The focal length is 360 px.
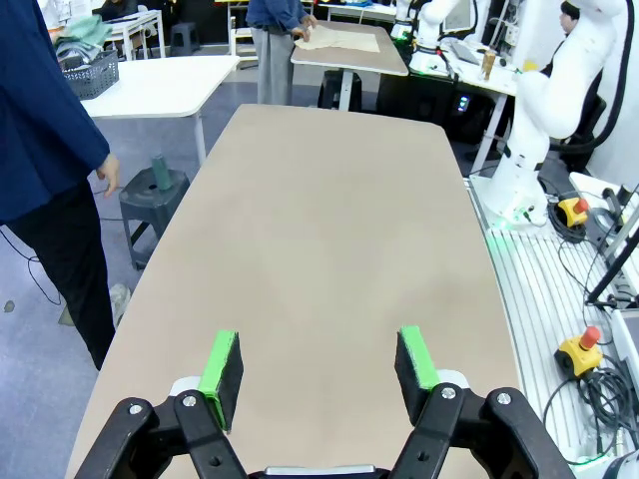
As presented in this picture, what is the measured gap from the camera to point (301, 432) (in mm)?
400

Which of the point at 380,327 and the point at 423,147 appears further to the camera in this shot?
the point at 423,147

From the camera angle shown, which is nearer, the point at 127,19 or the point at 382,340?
the point at 382,340

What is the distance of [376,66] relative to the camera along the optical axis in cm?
152.1

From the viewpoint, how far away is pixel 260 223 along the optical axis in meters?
0.648

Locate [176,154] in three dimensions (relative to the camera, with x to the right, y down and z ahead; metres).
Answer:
(-1.002, -0.656, 2.384)

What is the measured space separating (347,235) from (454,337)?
10.13 inches

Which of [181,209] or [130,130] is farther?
[130,130]

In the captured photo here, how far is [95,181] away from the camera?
218.2cm

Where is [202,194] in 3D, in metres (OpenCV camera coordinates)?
(-0.231, -0.105, 0.697)

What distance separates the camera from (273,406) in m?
0.421

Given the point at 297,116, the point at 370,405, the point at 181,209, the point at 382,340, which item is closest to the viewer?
the point at 370,405

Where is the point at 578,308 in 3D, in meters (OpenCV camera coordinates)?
(0.649, 0.155, 0.730)

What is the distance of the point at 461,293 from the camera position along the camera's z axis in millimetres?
565

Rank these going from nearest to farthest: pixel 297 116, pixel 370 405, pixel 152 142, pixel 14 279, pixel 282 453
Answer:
pixel 282 453
pixel 370 405
pixel 297 116
pixel 14 279
pixel 152 142

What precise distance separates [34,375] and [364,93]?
3.139 m

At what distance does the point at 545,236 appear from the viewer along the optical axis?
901 mm

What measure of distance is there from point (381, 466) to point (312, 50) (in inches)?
70.35

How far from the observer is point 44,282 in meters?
1.531

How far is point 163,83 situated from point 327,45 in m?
0.966

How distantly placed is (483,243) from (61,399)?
160.7 centimetres

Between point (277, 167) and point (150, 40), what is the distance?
3.934 metres

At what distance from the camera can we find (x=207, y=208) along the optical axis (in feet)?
2.189
